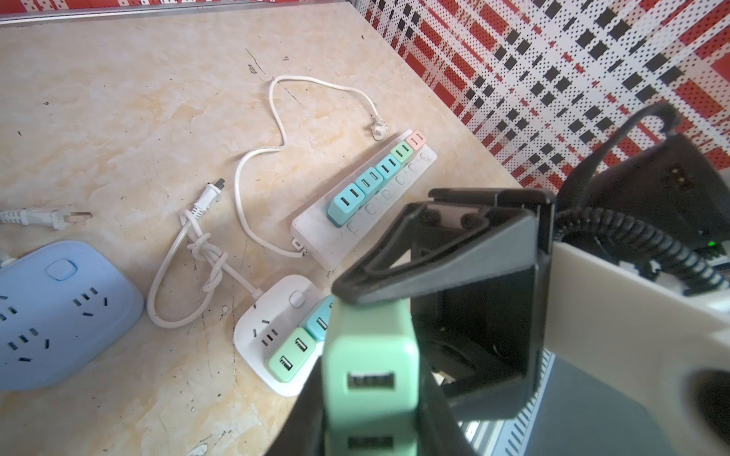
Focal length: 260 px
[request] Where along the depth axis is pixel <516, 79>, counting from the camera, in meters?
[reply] About 0.58 m.
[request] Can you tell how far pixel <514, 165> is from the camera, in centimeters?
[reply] The camera is 67 cm from pixel <514, 165>.
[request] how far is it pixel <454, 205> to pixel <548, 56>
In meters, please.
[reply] Best guess: 0.59 m.
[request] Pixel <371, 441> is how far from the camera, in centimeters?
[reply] It's roughly 7 cm from the lens.
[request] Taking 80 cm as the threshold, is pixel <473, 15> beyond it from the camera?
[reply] nope
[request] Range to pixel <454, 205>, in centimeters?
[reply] About 13 cm.
